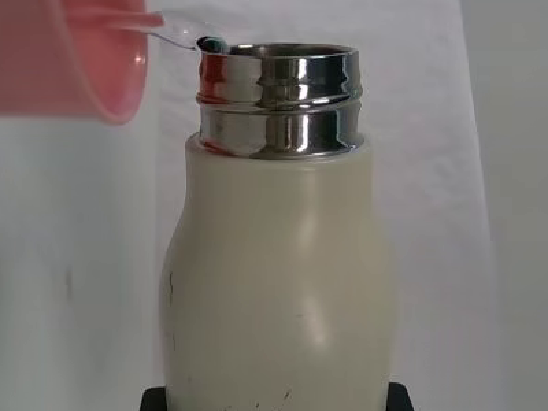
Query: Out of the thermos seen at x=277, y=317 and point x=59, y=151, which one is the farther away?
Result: Farther: point x=59, y=151
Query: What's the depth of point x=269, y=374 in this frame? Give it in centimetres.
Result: 12.7 centimetres, roughly.
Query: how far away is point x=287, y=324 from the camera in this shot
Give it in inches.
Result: Looks like 4.8 inches.
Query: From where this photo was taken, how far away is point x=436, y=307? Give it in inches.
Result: About 19.7 inches.
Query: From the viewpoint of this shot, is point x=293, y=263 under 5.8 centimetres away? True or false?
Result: False
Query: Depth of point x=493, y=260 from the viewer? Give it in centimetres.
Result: Looks like 51.8 centimetres.
